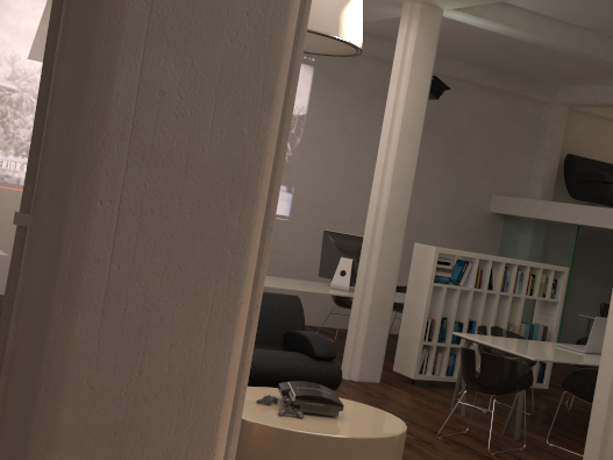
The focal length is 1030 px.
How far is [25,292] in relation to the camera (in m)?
2.26

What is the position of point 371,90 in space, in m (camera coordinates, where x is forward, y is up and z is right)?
(18.95, 2.56, 1.20)

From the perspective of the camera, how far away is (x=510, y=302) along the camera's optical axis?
47.0ft

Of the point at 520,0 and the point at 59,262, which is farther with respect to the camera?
the point at 520,0

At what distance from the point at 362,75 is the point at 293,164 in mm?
2122

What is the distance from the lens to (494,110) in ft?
66.3

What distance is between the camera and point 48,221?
2.16 m

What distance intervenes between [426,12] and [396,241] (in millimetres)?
3011

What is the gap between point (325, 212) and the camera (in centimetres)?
1878

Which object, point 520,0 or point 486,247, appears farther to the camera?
point 486,247

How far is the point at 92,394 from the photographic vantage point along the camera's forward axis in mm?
2069

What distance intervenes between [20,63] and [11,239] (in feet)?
8.84

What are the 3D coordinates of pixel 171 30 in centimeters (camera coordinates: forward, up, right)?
(207, 39, -26)

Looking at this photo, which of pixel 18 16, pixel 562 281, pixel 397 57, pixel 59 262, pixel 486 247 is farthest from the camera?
pixel 486 247

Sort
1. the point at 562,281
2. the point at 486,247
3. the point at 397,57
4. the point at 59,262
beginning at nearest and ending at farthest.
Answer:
the point at 59,262 → the point at 397,57 → the point at 562,281 → the point at 486,247

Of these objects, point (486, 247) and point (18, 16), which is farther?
point (486, 247)

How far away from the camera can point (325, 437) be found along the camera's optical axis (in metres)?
7.47

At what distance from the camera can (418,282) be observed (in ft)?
45.7

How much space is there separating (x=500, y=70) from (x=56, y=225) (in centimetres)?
1828

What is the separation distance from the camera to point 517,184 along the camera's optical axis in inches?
813

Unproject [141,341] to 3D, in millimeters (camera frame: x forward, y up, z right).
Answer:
(2102, -224, -328)

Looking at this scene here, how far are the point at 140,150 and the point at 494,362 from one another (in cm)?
873

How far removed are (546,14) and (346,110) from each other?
5396 mm
